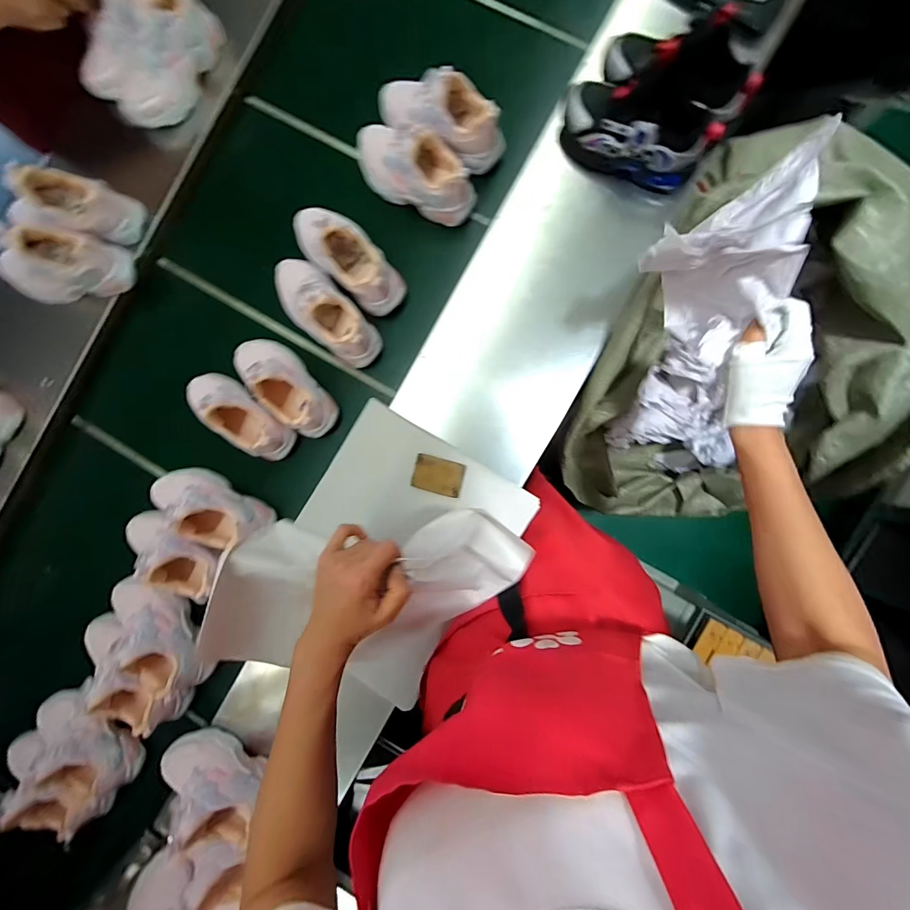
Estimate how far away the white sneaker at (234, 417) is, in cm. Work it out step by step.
Edge pixels: (192, 378), (283, 459)
Real size parallel to the image plane ≈ 19.0 cm
Apparent size = sqrt((283 - 192)^2 + (459 - 378)^2) = 122 px
Focal length ≈ 390 px
Depth = focal length * real size / apparent size = 390 * 19.0 / 122 = 60.7 cm
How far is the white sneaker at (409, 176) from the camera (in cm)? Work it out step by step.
Edge pixels: (356, 143), (476, 198)
Real size parallel to the image plane ≈ 19.9 cm
Apparent size = sqrt((476 - 356)^2 + (198 - 143)^2) = 132 px
Depth = focal length * real size / apparent size = 390 * 19.9 / 132 = 58.8 cm
